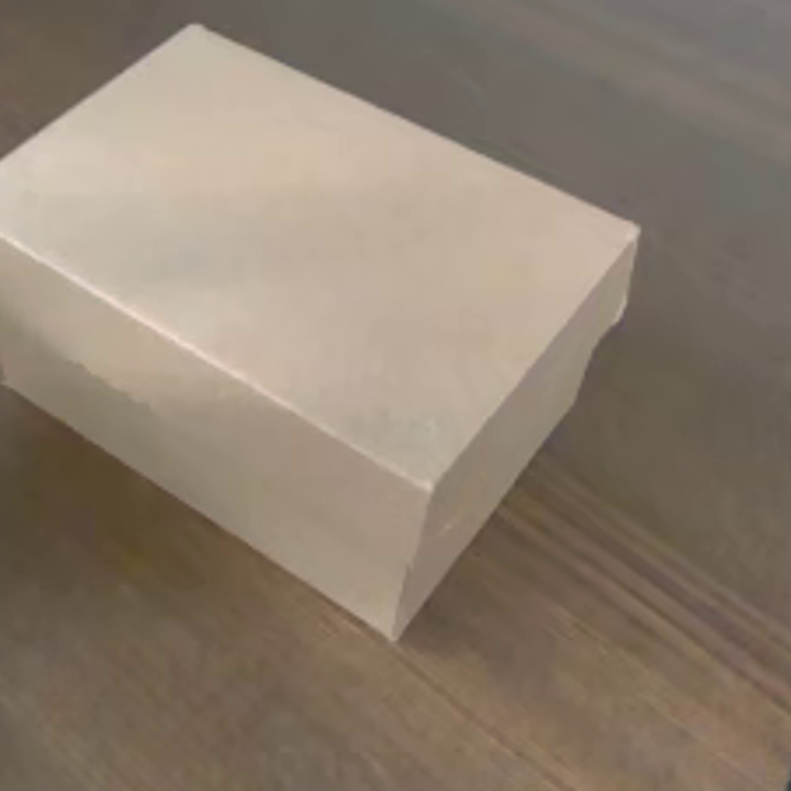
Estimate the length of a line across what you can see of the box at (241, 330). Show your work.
Physical size ≈ 15.9 cm
Edges: (147, 473), (384, 114)
Apparent size = √((384 − 147)² + (473 − 114)²) = 430 px
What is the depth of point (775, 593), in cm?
41.0
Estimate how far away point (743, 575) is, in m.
0.416
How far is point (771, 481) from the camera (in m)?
0.442
